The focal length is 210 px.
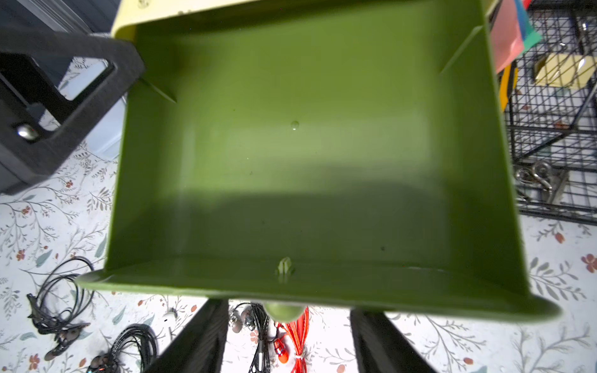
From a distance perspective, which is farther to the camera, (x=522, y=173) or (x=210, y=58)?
(x=522, y=173)

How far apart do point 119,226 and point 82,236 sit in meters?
0.342

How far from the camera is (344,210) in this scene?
13.4 cm

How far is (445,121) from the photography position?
0.119 meters

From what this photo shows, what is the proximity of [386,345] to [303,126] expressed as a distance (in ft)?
0.367

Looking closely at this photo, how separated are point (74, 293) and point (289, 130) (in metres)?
0.421

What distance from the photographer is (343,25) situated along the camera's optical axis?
0.134m

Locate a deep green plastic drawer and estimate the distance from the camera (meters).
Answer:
(293,160), 0.140 meters

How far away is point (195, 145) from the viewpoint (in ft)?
0.491

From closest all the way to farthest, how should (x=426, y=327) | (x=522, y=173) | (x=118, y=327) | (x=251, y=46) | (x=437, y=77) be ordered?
(x=437, y=77), (x=251, y=46), (x=426, y=327), (x=522, y=173), (x=118, y=327)

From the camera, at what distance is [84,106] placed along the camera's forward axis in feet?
0.344

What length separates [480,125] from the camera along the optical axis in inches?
4.01

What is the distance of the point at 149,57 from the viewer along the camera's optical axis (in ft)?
0.425

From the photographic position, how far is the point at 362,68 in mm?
133

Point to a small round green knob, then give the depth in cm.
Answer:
[282, 312], 10.3 cm

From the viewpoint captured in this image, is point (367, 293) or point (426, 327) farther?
point (426, 327)

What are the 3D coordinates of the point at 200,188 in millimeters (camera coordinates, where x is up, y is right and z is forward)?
(-1, -69, 147)

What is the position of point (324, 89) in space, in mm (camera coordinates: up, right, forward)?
(59, 16, 138)

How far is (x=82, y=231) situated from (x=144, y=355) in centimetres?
22.2
